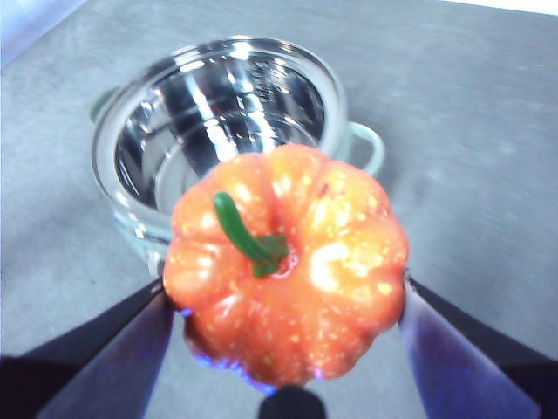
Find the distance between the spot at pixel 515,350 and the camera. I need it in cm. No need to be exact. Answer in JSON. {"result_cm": 7}
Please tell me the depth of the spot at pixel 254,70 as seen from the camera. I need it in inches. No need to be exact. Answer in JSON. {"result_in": 16}
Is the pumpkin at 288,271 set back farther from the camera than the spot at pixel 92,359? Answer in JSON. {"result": true}
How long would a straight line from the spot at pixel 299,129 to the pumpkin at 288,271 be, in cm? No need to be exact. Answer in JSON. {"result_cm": 34}
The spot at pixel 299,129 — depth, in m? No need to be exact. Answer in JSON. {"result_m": 0.43}
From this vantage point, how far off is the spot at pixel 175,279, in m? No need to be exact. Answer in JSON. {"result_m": 0.10}
